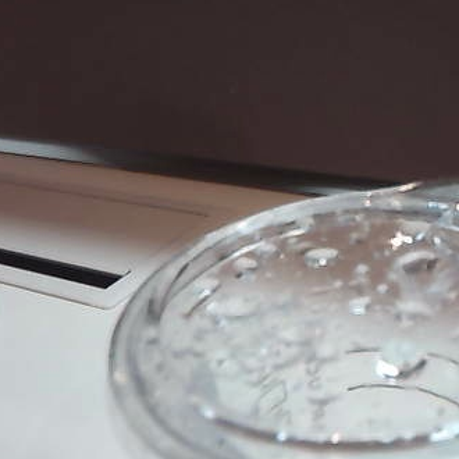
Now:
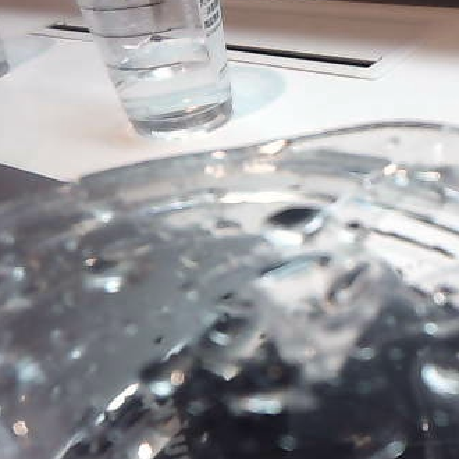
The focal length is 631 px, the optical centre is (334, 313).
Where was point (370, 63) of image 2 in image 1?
[114, 279]
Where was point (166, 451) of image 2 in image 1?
out of view
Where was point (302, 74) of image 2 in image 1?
[24, 296]
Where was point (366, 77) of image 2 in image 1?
[99, 304]
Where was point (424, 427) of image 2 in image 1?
out of view
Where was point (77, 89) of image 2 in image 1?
out of view
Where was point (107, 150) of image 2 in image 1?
out of view
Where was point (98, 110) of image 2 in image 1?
out of view
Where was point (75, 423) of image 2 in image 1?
out of view
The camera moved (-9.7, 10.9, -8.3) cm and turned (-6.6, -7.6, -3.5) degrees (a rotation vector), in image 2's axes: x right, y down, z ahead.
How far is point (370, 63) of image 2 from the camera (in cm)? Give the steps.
Same point in image 1: (114, 279)
Lens distortion: small
Without the rotation = (114, 279) rotated by (6.6, 7.6, 3.5) degrees = (207, 197)
Shift in x = 207 - 370 = -163 px
Pixels from centre = 207 - 334 = -127 px
Depth = (focal length * move right - pixels from centre * move ahead) / shift = (631 * (-9.7) - (-127) * (-8.3)) / (-163) = (-6120.7 - 1054.1) / (-163) = -7174.8 / (-163) = 44.0 cm
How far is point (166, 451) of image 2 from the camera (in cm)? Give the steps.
Same point in image 1: out of view, so can't triangulate
Estimated depth ≈ 18.5 cm
